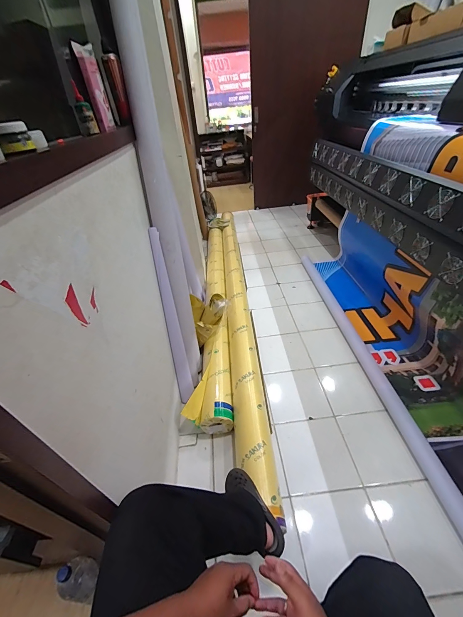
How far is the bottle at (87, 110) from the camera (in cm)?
74.8
